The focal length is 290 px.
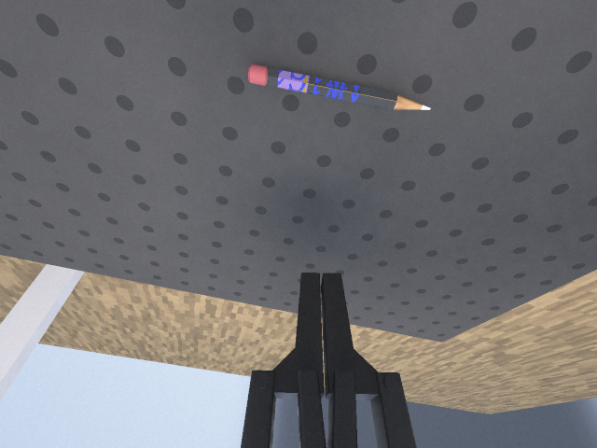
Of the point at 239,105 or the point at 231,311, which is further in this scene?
the point at 231,311

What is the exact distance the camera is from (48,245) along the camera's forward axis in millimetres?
275

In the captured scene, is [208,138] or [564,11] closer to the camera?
[564,11]

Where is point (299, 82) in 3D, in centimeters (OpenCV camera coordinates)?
(0.1, -6.6, 13.4)

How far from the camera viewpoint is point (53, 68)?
0.15 meters

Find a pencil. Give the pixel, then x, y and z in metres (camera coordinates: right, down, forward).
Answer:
(330,89), at (0.015, -0.063, 0.135)

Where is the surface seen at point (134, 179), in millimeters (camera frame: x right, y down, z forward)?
(-114, -31, 200)

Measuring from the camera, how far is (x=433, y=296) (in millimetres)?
290

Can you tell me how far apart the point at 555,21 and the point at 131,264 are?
345mm

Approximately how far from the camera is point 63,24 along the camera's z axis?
0.427 ft

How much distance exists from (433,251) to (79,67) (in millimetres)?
258

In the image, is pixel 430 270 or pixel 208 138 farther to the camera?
pixel 430 270

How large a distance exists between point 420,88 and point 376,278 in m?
0.18

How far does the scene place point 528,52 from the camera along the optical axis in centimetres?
12.4

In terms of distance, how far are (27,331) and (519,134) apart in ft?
7.43

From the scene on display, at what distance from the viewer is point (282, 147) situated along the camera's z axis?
170mm

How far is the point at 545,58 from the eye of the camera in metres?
0.12

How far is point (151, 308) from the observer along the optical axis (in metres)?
2.49
